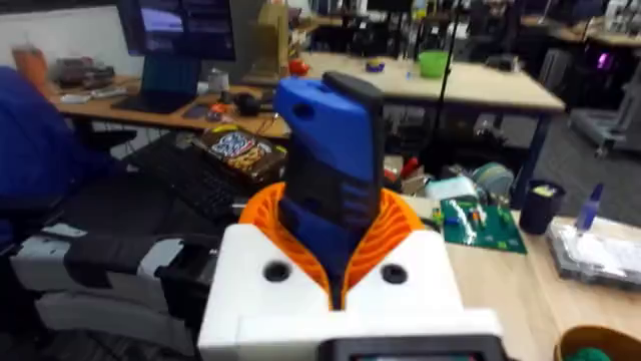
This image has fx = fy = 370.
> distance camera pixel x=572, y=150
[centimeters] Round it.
Around 334 cm
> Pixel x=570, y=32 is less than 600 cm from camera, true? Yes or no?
Yes
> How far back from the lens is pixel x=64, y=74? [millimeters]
Around 1875 mm
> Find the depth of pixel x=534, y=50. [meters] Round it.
Around 4.65 m
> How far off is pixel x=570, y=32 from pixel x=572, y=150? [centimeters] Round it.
Around 177 cm
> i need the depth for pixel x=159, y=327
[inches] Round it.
Around 16 in
